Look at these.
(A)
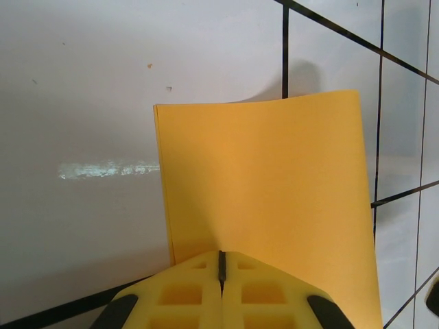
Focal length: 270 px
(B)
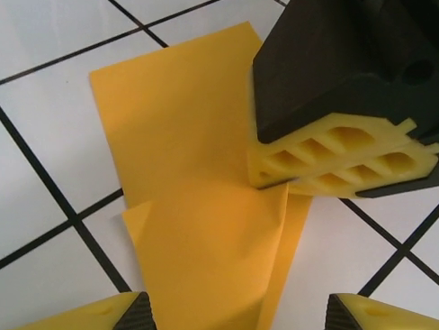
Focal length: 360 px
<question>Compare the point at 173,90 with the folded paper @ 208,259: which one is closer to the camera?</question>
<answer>the folded paper @ 208,259</answer>
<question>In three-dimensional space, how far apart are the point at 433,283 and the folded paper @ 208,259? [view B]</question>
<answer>about 9.3 cm</answer>
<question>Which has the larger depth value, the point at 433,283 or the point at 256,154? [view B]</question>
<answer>the point at 433,283</answer>
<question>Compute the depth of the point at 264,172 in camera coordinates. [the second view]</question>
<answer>about 11.9 cm</answer>
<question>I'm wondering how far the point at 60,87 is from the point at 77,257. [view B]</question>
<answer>about 10.2 cm</answer>
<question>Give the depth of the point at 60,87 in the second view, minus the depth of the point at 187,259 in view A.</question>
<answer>11.0 cm</answer>
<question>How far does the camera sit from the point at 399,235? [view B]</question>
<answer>about 15.3 cm</answer>
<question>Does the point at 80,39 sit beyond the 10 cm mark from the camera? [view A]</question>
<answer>no</answer>
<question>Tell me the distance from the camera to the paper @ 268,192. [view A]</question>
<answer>about 10.6 cm</answer>
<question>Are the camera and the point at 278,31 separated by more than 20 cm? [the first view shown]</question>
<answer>no</answer>
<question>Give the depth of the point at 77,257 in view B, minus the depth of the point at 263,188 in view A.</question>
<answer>3.5 cm</answer>
